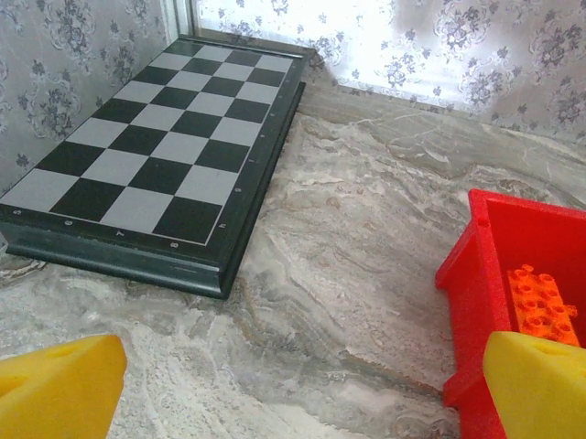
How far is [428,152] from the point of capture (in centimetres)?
42.3

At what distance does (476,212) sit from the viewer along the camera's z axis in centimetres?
24.5

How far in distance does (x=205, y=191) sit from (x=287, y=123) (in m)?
0.170

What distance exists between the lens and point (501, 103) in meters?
0.485

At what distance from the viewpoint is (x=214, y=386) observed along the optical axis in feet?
0.743

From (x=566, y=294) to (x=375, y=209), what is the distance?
0.555ft

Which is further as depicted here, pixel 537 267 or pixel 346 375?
pixel 537 267

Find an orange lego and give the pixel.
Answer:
(545, 306)

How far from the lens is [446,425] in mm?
223

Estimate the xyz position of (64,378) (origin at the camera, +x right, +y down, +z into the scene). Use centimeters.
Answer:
(-4.7, 3.2, 7.2)

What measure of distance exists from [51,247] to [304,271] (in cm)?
19.3

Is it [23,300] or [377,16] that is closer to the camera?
[23,300]

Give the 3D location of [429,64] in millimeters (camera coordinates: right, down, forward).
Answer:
(177, -207, 475)

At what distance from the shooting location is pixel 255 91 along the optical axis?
1.318ft

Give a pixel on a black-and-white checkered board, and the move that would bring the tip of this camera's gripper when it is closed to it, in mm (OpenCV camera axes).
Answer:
(156, 136), offset (-132, -112, 237)

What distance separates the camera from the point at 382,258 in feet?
1.013

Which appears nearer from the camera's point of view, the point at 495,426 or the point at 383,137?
the point at 495,426

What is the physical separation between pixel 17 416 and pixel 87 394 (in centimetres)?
1.9

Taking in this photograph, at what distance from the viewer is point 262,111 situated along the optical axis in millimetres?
374
